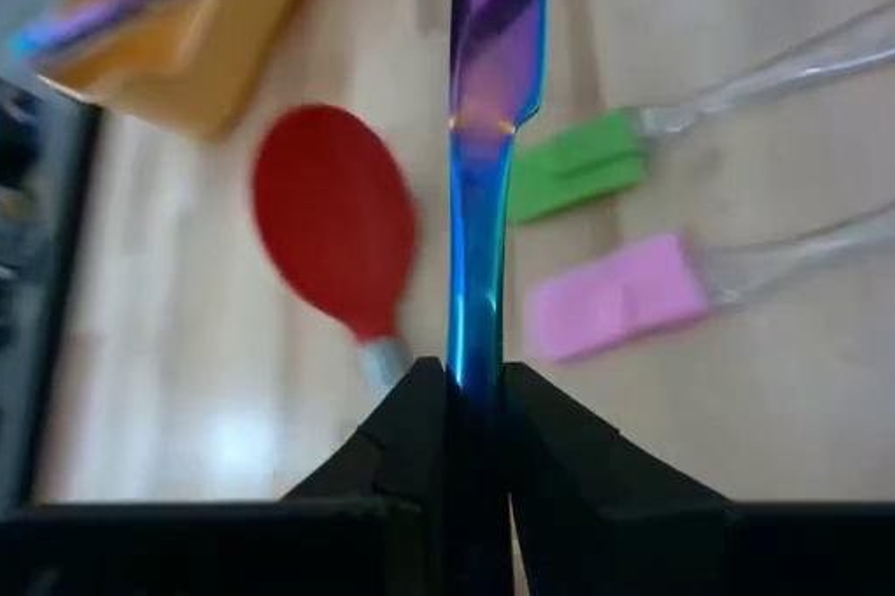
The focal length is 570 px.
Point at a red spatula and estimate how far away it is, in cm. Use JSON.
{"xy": [333, 204], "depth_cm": 25.5}
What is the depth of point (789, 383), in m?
0.169
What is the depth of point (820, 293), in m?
0.171
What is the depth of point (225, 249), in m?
0.343
